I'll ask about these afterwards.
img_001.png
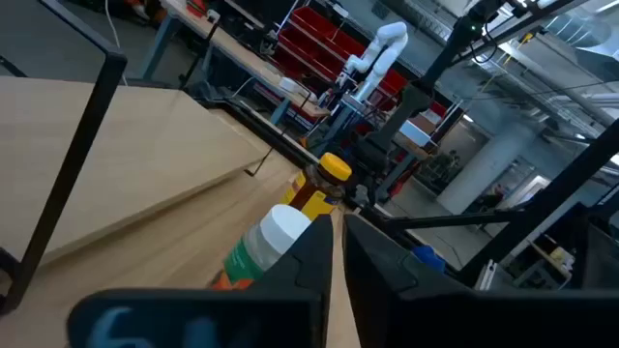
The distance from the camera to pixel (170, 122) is 0.4 meters.
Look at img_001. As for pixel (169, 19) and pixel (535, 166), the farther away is pixel (535, 166).
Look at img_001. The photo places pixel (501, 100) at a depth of 4.8 meters.
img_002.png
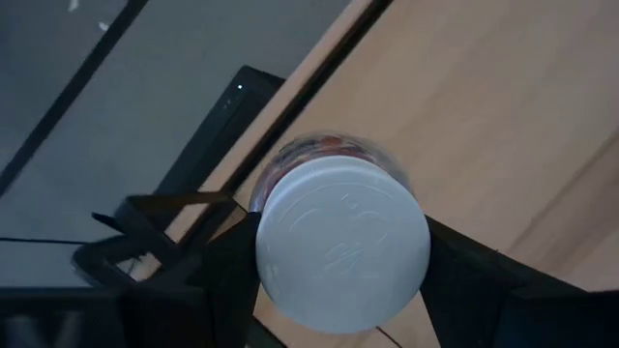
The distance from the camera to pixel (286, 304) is 0.1 meters.
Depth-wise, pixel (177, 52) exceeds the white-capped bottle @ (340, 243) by 1.1 meters.
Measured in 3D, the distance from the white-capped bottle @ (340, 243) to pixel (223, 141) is 0.6 meters.
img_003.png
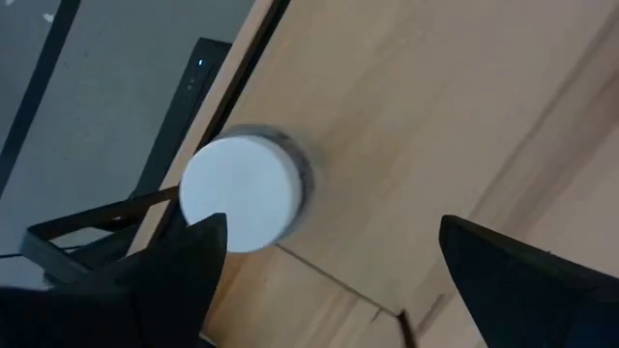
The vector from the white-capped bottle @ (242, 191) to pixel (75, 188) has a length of 1.4 meters.
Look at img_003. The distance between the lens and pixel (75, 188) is 1.2 meters.
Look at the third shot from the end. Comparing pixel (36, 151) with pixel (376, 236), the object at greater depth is pixel (36, 151).
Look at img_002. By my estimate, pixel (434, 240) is 0.1 meters from the camera.
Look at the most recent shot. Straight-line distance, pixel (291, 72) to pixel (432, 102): 0.1 meters.
